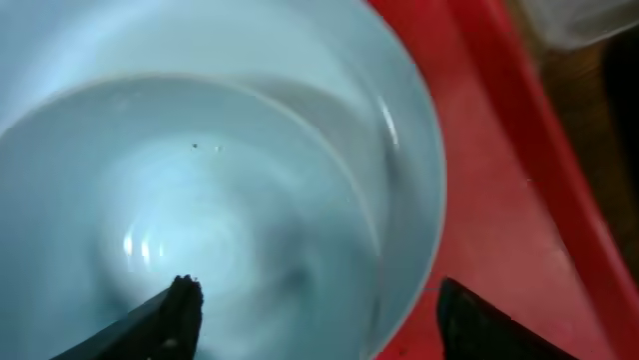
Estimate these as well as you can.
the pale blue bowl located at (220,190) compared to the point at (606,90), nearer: the pale blue bowl located at (220,190)
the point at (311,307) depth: 5.8 inches
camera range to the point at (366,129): 5.7 inches
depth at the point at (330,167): 5.8 inches
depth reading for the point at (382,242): 5.7 inches
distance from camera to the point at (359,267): 5.8 inches
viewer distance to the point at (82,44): 4.9 inches
